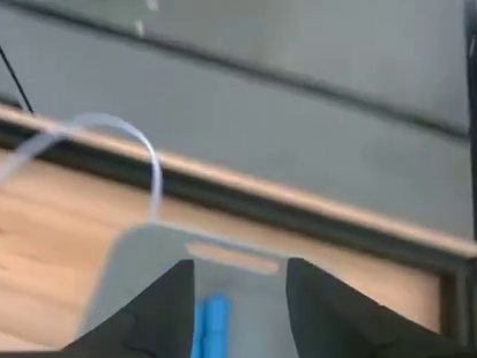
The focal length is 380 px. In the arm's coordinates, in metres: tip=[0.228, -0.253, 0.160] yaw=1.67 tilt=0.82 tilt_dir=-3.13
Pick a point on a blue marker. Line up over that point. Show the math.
Blue marker: pixel (208, 352)
Spot straight below the gripper: (202, 340)
Gap right in the picture ≈ 0.004 m
Gap up in the picture ≈ -0.007 m
Picture right, in the arm's axes = (cos(yaw), sin(yaw)) = (cos(1.67), sin(1.67)) = (-0.099, 0.995)
Picture up, in the arm's axes = (-sin(yaw), cos(yaw)) = (-0.995, -0.099)
Move = gap right × picture right + gap up × picture up = 0.004 × (-0.099, 0.995) + (-0.007) × (-0.995, -0.099) = (0.007, 0.005) m
Goal = tip + move = (0.228, -0.253) + (0.007, 0.005) = (0.235, -0.248) m
Distance to move = √(0.007² + 0.005²) = 0.009 m
Lined up to begin with (within 0.02 m)? 0.009 < 0.02, so yes
